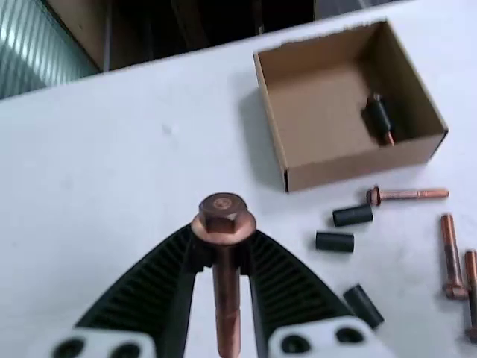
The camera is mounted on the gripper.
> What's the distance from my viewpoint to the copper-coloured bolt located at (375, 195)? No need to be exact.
32 centimeters
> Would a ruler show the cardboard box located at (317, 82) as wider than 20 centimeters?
no
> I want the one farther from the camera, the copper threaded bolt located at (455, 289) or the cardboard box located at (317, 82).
the cardboard box
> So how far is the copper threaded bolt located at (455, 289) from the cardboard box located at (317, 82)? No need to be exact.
26 centimeters
